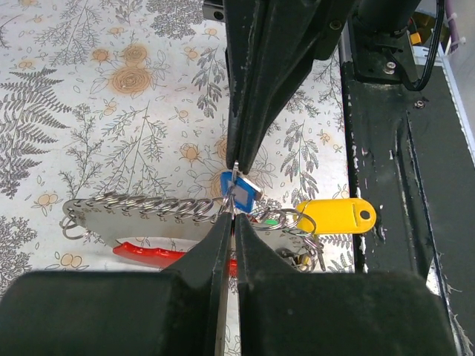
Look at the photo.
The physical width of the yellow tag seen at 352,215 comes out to 2.0cm.
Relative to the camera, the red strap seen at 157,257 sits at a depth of 19.4cm.
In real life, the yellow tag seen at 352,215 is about 3.8cm long.
